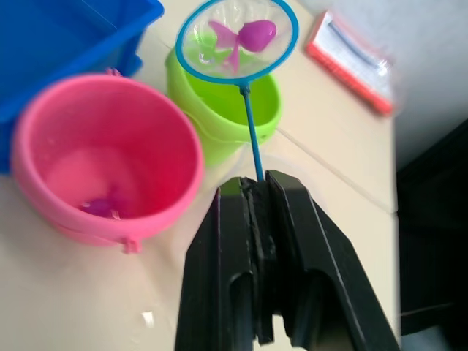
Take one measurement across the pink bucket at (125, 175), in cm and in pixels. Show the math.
True span: about 10.8 cm
Edges: (38, 96), (175, 220)
Apparent span = sqrt((175 - 38)^2 + (220 - 96)^2) = 185 px
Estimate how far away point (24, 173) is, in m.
0.147
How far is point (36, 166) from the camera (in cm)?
18.4
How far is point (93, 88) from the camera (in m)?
0.191
